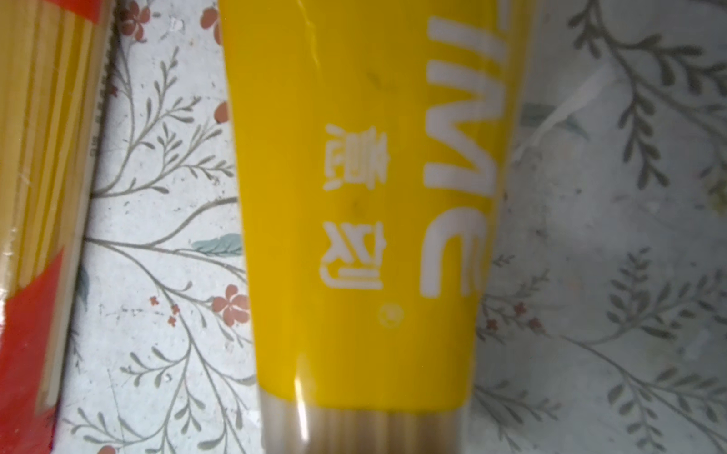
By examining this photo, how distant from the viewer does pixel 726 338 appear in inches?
3.46

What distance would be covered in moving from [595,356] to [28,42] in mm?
202

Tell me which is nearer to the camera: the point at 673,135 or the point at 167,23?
the point at 673,135

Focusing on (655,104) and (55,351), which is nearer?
(655,104)

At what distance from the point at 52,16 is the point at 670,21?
18.5 centimetres

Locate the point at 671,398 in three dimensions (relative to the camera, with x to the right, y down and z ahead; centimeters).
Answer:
(9.5, 5.0, 9.1)

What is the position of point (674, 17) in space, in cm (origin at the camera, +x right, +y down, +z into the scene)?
(8.7, -5.4, 8.5)

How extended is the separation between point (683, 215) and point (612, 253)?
21mm

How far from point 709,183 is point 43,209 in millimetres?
214

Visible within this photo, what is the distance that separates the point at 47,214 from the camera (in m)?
0.111

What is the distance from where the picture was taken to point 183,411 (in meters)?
0.124

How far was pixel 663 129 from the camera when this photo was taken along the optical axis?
0.087m

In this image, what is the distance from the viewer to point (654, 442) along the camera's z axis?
9.3 cm

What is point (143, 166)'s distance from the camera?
119 mm

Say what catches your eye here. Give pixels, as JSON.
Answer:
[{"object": "yellow-ended bag", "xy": [373, 207]}]

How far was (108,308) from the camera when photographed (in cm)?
12.7

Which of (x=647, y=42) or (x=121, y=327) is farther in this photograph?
(x=121, y=327)

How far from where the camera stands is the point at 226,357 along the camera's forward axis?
119 millimetres
